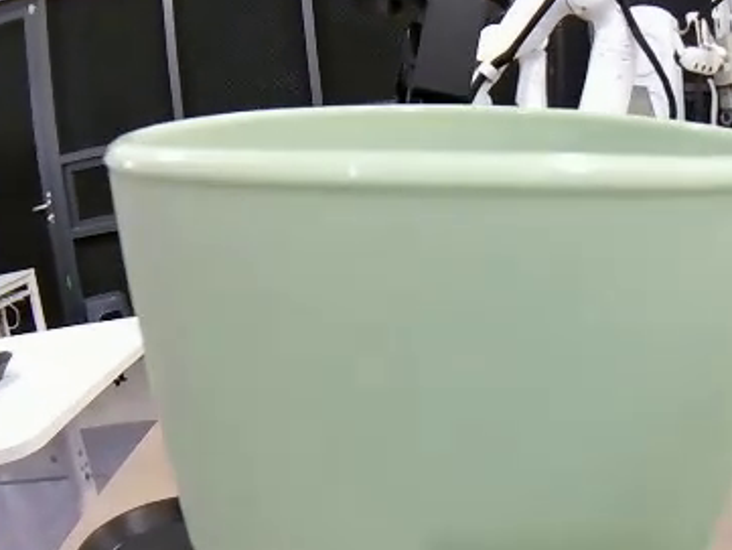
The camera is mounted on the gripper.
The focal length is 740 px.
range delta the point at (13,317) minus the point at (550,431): 400 cm.
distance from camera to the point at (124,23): 447 cm.
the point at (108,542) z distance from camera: 44 cm.
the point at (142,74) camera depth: 453 cm.
